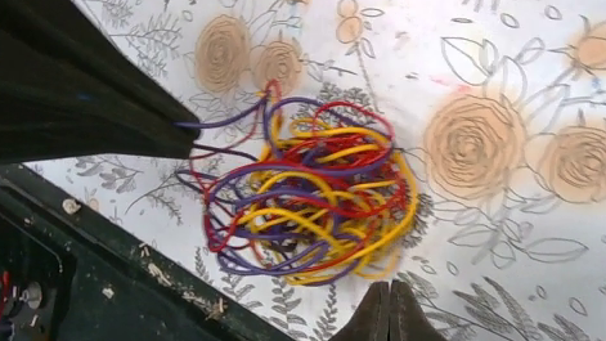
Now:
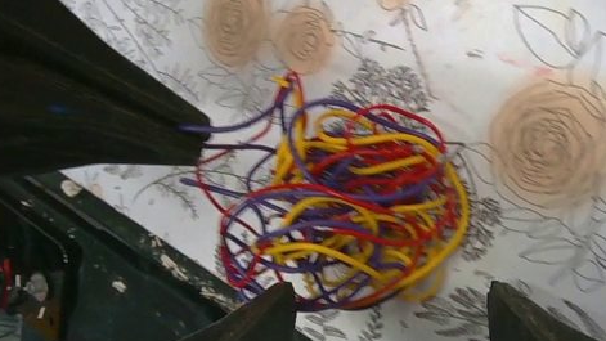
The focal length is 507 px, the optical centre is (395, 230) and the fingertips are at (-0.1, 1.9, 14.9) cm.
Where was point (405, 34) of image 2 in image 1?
[358, 61]
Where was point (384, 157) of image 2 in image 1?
[343, 144]
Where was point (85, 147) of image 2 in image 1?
[99, 135]
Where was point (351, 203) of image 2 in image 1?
[316, 178]
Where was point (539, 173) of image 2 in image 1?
[462, 170]
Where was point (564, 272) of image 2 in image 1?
[483, 252]
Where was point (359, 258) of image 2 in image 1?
[322, 226]
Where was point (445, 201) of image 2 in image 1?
[394, 182]
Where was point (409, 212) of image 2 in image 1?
[364, 190]
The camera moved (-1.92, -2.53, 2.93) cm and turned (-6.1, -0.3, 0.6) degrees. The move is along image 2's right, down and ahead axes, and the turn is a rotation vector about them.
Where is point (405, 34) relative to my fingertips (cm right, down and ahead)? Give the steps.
Same point in image 1: (358, 61)
Lens distortion: small
With the camera's turn undone = (358, 61) rotated by (6.1, 0.3, -0.6) degrees = (357, -1)
Shift in x = 357 − 405 = -48 px
Pixels from centre = 357 − 395 = -38 px
Depth = (focal length × move right − pixels from centre × move ahead) ÷ shift = (507 × (-1.92) − (-38) × 2.93) ÷ (-48) = (-973.44 − (-111.34)) ÷ (-48) = -862.1 ÷ (-48) = 18.0 cm
Right of the camera = (x − centre x) × depth ÷ focal length = (405 − 395) × 18.0 ÷ 507 = 0.4 cm
Down from the camera = (y − centre y) × depth ÷ focal length = (34 − 230) × 18.0 ÷ 507 = -7.0 cm
From the fingertips = (right, down, depth) − fingertips = (0.4, -7.0, 18.0) − (-0.1, 1.9, 14.9) = (0.5, -8.9, 3.1) cm
Is that point where the fingertips would close? no
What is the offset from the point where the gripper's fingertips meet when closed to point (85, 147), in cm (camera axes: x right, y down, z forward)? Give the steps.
Same point in image 1: (99, 135)
Lens distortion: small
With the camera's turn undone = (99, 135) rotated by (6.1, 0.3, -0.6) degrees = (94, 81)
Shift in y = 81 − 147 = -66 px
Pixels from centre = 81 − 230 = -149 px
Depth = (focal length × move down − pixels from centre × move ahead) ÷ shift = (507 × (-2.53) − (-149) × 2.93) ÷ (-66) = (-1282.71 − (-436.57)) ÷ (-66) = -846.14 ÷ (-66) = 12.8 cm
Right of the camera = (x − centre x) × depth ÷ focal length = (85 − 395) × 12.8 ÷ 507 = -7.8 cm
Down from the camera = (y − centre y) × depth ÷ focal length = (147 − 230) × 12.8 ÷ 507 = -2.1 cm
From the fingertips = (right, down, depth) − fingertips = (-7.8, -2.1, 12.8) − (-0.1, 1.9, 14.9) = (-7.7, -4.0, -2.1) cm
Is that point where the fingertips would close? no
